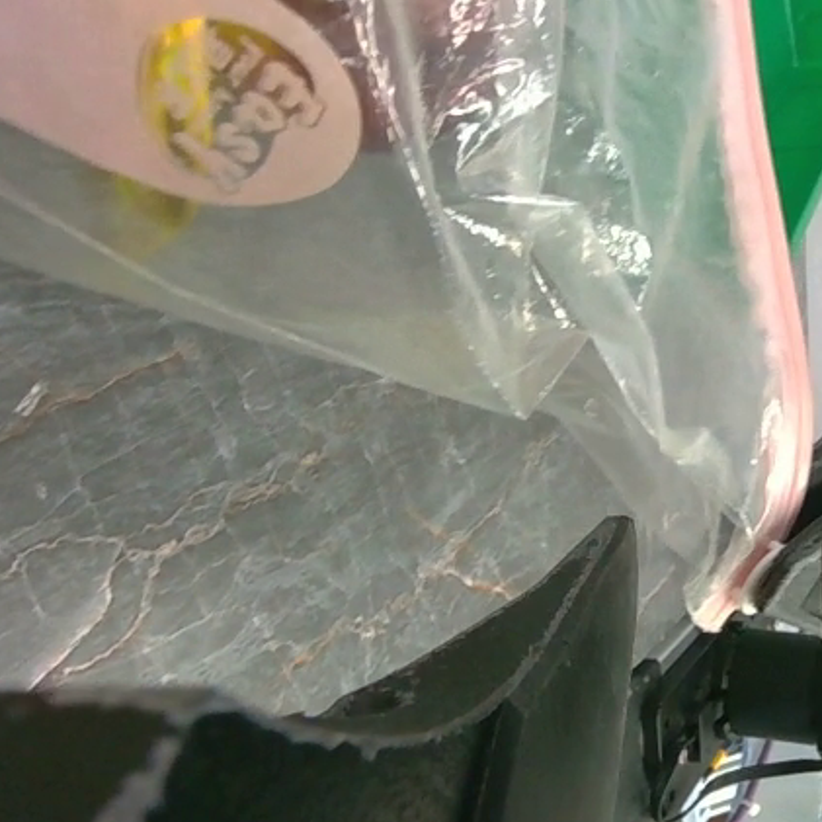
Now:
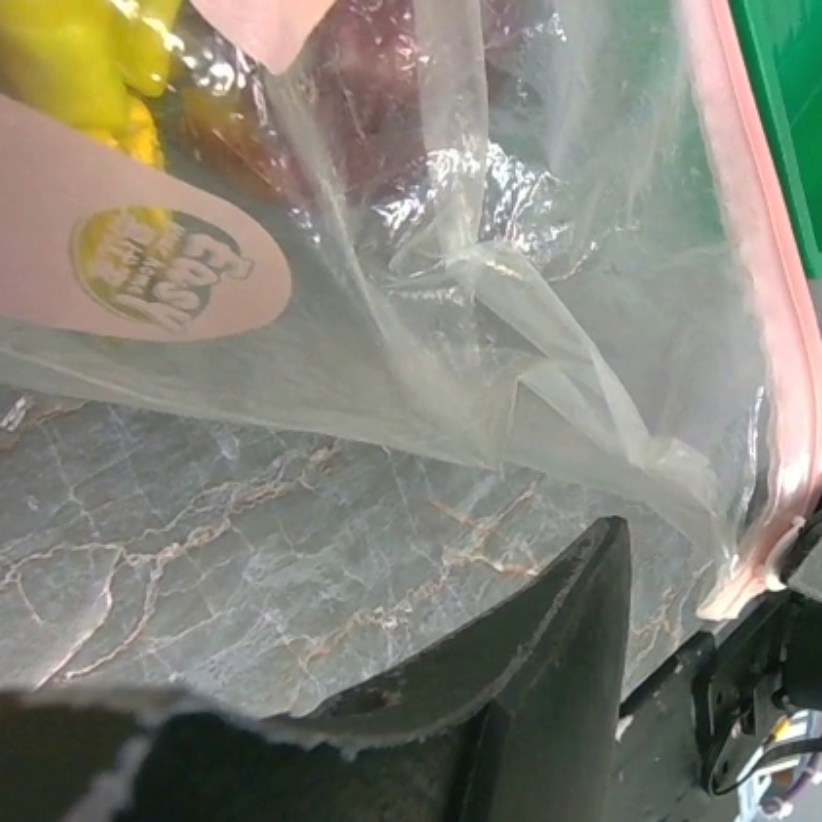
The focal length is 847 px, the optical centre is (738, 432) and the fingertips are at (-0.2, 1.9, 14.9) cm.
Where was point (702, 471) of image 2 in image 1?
[721, 468]
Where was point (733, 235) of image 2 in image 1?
[742, 246]
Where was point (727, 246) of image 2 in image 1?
[738, 258]
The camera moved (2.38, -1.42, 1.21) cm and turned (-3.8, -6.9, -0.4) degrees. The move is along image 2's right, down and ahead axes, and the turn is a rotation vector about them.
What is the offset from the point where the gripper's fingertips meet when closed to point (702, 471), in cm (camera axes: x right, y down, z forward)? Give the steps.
In image 1: (721, 468)
Lens distortion: small
With the camera's turn undone = (721, 468) rotated by (3.8, 6.9, 0.4) degrees = (823, 412)
Shift in x = 823 - 702 = 121 px
Pixels from centre = 823 - 738 = 85 px
Depth = (focal length · move right - pixels from centre · move ahead) / shift = (847 · 2.38 - 85 · 1.21) / 121 = (2015.86 - 102.85) / 121 = 1913.01 / 121 = 15.8 cm
Right of the camera = (x - centre x) · depth / focal length = (702 - 738) · 15.8 / 847 = -0.7 cm
Down from the camera = (y - centre y) · depth / focal length = (471 - 432) · 15.8 / 847 = 0.7 cm
From the fingertips = (right, down, depth) - fingertips = (-0.7, 0.7, 15.8) - (-0.2, 1.9, 14.9) = (-0.5, -1.2, 0.9) cm
Between the fingers? maybe
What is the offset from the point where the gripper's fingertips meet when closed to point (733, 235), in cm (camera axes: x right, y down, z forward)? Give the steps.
In image 1: (742, 246)
Lens distortion: small
With the camera's turn undone = (742, 246) rotated by (3.8, 6.9, 0.4) degrees = (847, 185)
Shift in x = 847 - 733 = 114 px
Pixels from centre = 847 - 738 = 109 px
Depth = (focal length · move right - pixels from centre · move ahead) / shift = (847 · 2.38 - 109 · 1.21) / 114 = (2015.86 - 131.89) / 114 = 1883.97 / 114 = 16.5 cm
Right of the camera = (x - centre x) · depth / focal length = (733 - 738) · 16.5 / 847 = -0.1 cm
Down from the camera = (y - centre y) · depth / focal length = (235 - 432) · 16.5 / 847 = -3.8 cm
From the fingertips = (right, down, depth) - fingertips = (-0.1, -3.8, 16.5) - (-0.2, 1.9, 14.9) = (0.1, -5.7, 1.6) cm
Between the fingers? no
